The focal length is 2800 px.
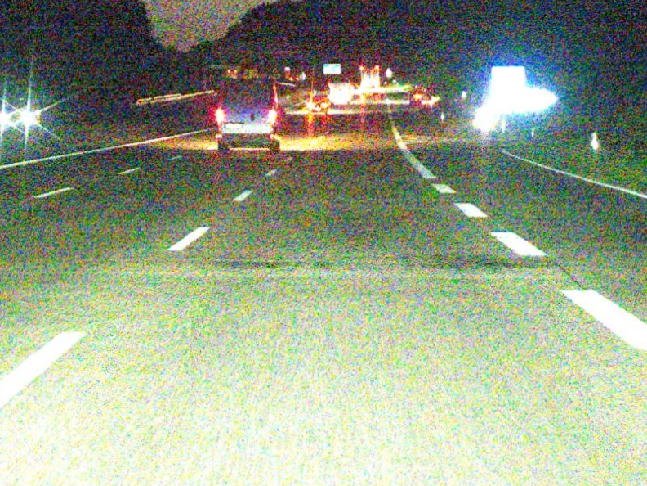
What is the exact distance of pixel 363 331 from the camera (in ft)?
65.3

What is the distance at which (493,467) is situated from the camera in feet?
40.9

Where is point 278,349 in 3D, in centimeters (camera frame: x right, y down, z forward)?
(-29, 69, 1845)

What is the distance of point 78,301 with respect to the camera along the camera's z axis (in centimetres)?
2305

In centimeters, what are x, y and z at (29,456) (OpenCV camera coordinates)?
(-134, 96, 1280)

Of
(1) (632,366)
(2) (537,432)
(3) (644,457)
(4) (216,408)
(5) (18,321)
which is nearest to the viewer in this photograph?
(3) (644,457)

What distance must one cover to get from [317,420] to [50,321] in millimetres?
6890

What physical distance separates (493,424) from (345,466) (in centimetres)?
179

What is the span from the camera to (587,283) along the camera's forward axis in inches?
1011

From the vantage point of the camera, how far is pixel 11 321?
20.8m

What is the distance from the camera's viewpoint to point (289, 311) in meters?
21.9

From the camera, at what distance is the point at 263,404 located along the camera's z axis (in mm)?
15074

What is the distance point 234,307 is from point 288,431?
847 centimetres

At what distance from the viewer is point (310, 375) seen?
16764 mm

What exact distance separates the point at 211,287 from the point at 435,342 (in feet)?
19.5

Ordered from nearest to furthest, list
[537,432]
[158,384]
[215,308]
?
[537,432] < [158,384] < [215,308]

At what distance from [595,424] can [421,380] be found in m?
2.31

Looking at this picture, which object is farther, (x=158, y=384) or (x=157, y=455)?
(x=158, y=384)

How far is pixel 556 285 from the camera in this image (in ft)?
82.7

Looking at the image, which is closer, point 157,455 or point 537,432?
point 157,455

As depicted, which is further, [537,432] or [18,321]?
[18,321]

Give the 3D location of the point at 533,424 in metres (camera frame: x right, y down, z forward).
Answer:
(1.06, 0.90, 14.13)

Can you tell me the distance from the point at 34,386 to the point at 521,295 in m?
8.63
